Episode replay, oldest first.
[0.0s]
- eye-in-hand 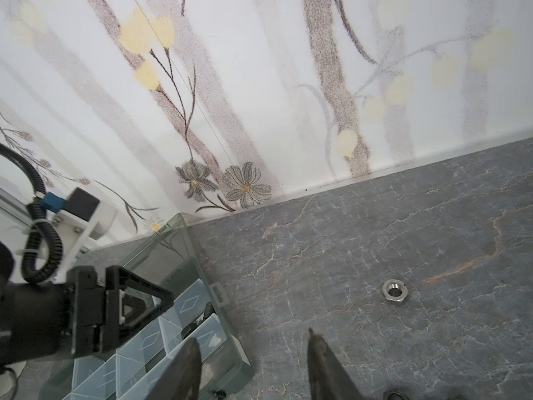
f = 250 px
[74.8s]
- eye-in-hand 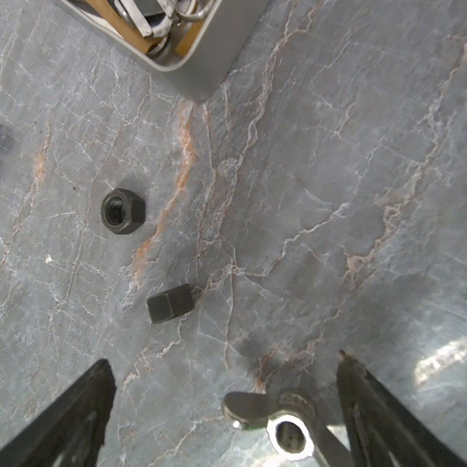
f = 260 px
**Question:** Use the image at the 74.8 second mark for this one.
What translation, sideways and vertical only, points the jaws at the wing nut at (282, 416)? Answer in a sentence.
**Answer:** The move is 0.9 inches right and 0.9 inches down.

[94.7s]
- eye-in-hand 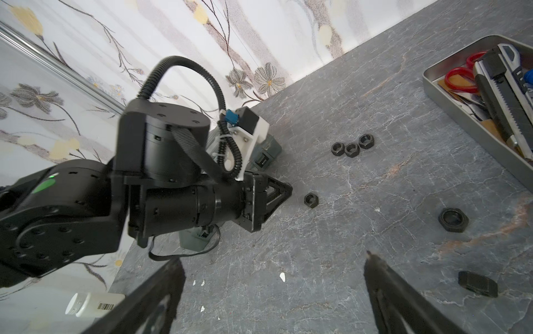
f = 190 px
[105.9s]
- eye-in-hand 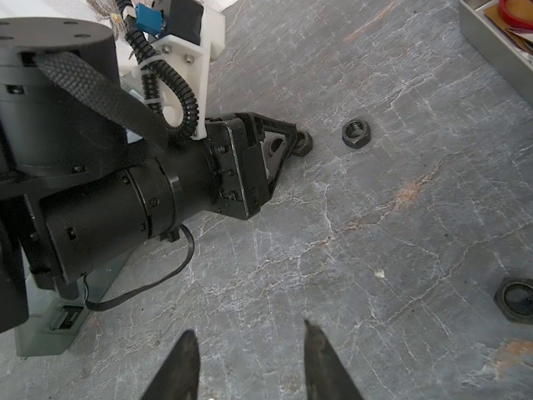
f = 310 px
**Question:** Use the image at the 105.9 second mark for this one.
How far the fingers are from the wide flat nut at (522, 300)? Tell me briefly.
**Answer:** Around 6.4 inches to the wide flat nut at (522, 300).

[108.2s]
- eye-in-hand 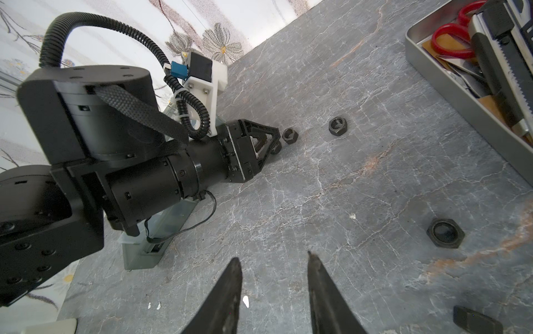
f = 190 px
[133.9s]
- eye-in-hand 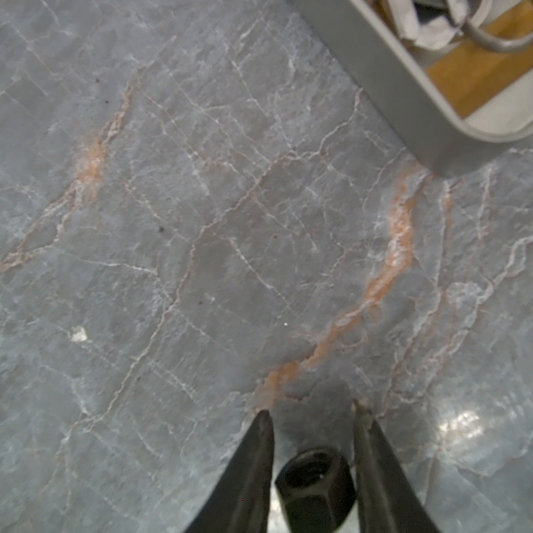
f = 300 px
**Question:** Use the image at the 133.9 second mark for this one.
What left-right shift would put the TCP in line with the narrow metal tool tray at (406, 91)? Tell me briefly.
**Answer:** Around 1.0 inches right.

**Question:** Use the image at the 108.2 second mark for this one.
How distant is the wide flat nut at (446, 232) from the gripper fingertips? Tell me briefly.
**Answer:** 6.2 inches.

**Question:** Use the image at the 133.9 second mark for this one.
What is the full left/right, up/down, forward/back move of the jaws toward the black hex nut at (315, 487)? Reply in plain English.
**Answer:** 0.1 inches right, 0.1 inches down and 0.6 inches back in the gripper frame.

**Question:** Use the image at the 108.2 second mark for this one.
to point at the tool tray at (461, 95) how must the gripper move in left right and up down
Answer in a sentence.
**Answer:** Move 6.7 inches right and 2.4 inches up to align with the tool tray at (461, 95).

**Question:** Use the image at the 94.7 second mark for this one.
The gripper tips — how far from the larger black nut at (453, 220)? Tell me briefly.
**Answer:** approx 8.6 inches

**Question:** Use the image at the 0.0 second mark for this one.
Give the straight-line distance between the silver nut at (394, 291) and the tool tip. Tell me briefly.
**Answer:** Around 9.8 inches to the silver nut at (394, 291).

